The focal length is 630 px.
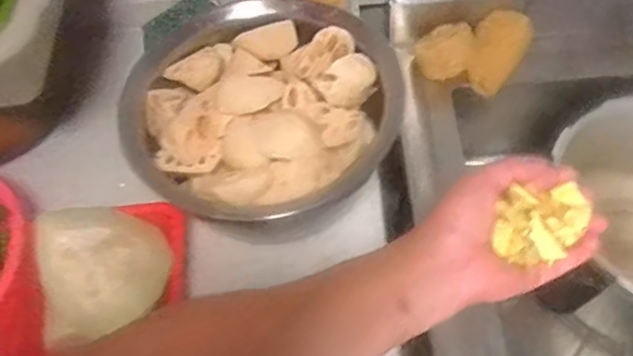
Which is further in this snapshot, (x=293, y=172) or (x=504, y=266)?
(x=293, y=172)

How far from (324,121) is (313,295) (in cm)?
27.4

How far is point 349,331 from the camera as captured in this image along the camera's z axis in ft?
1.381

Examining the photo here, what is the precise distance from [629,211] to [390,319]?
2.143 feet

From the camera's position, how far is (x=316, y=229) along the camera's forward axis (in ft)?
2.258

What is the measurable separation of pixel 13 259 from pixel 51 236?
59mm

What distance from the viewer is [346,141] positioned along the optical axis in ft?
2.147

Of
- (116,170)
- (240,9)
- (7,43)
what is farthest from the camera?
(116,170)

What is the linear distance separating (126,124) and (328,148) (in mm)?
227

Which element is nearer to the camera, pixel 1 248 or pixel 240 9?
pixel 1 248

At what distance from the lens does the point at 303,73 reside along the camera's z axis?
0.718 metres

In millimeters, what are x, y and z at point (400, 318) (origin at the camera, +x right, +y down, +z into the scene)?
(57, 94, 431)

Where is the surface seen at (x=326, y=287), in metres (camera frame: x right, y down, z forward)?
(0.006, 0.073, 0.426)

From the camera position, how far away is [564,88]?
962 millimetres

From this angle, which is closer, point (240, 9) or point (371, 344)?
point (371, 344)

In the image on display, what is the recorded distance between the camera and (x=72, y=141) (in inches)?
31.22

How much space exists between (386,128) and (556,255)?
8.59 inches

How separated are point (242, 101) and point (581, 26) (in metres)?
0.557

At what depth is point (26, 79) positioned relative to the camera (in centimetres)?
63.4

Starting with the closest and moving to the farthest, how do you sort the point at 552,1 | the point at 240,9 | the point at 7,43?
1. the point at 7,43
2. the point at 240,9
3. the point at 552,1

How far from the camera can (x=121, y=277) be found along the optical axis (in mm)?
600

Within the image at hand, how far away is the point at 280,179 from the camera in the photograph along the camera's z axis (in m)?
0.613

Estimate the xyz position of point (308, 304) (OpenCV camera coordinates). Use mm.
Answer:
(-5, 83, 418)
